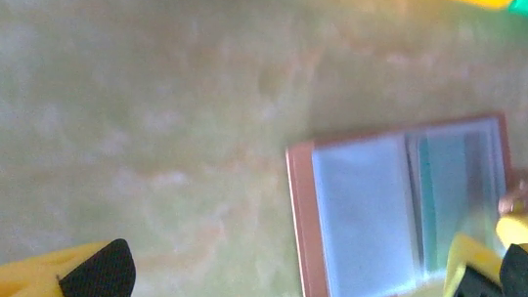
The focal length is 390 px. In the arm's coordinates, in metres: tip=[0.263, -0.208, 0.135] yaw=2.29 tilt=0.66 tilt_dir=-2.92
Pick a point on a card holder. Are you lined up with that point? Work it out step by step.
Card holder: at (383, 200)
Where the gripper would land, going straight down: (240, 182)
Gap right in the image ≈ 0.084 m
Gap up in the image ≈ -0.012 m
Image right, in the arm's axes = (cos(yaw), sin(yaw)) = (cos(2.29), sin(2.29)) = (-0.659, 0.752)
Image up, in the arm's axes = (-sin(yaw), cos(yaw)) = (-0.752, -0.659)
Move = gap right × image right + gap up × image up = 0.084 × (-0.659, 0.752) + (-0.012) × (-0.752, -0.659) = (-0.046, 0.071) m
Target = tip + move = (0.263, -0.208) + (-0.046, 0.071) = (0.217, -0.137) m
Distance to move = √((-0.046)² + 0.071²) = 0.085 m
Lined up (within 0.02 m)? 0.085 ≥ 0.02, so no
